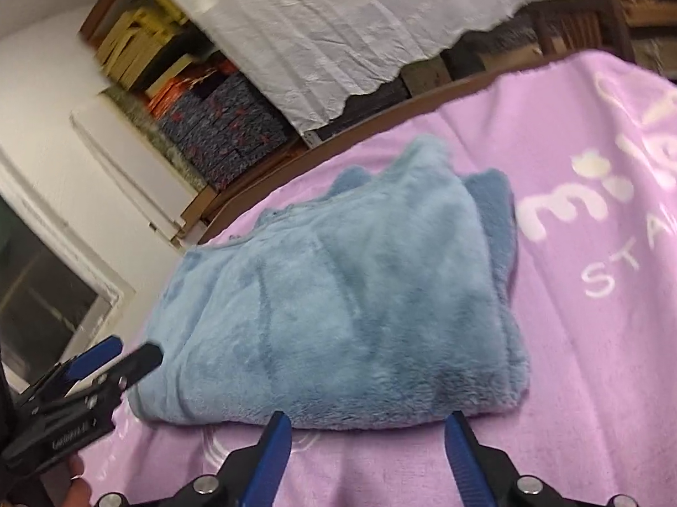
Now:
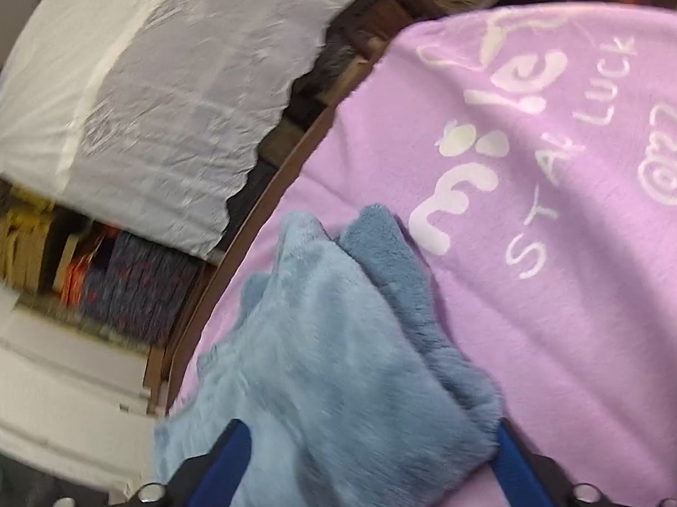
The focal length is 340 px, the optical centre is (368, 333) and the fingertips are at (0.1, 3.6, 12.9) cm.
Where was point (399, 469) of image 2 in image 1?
[438, 372]
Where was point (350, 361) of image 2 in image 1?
[441, 272]
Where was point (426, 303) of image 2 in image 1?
[507, 266]
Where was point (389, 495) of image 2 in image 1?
[417, 389]
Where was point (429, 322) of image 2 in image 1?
[503, 281]
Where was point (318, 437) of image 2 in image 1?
[379, 318]
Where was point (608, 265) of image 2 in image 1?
[655, 322]
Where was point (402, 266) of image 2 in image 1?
[503, 229]
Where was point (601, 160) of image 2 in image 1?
out of view
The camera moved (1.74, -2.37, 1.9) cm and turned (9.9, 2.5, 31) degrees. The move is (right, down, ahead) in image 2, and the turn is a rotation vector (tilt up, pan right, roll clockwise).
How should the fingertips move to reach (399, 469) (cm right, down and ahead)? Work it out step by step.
In image 1: (438, 372)
Lens distortion: too large to triangulate
Estimated depth ≈ 11.4 cm
Right of the camera ≈ 1.1 cm
Down from the camera ≈ 4.8 cm
From the fingertips = (right, down, depth) - fingertips = (1.1, 4.8, 11.4) - (0.1, 3.6, 12.9) = (1.0, 1.2, -1.5) cm
Between the fingers? yes
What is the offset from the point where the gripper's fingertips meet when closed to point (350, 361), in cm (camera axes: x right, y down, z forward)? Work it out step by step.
In image 1: (441, 272)
Lens distortion: small
Without the rotation = (441, 272) rotated by (-9.9, -2.5, -31) degrees = (400, 305)
Parallax in y = 305 - 361 = -56 px
Pixels from centre = 305 - 333 = -28 px
Depth = (focal length · move down - pixels from centre · move ahead) / parallax = (340 · (-2.37) - (-28) · 1.9) / (-56) = (-805.8 - (-53.2)) / (-56) = -752.6 / (-56) = 13.4 cm
Right of the camera = (x - centre x) · depth / focal length = (350 - 368) · 13.4 / 340 = -0.7 cm
Down from the camera = (y - centre y) · depth / focal length = (361 - 333) · 13.4 / 340 = 1.1 cm
From the fingertips = (right, down, depth) - fingertips = (-0.7, 1.1, 13.4) - (0.1, 3.6, 12.9) = (-0.8, -2.5, 0.5) cm
Between the fingers? no
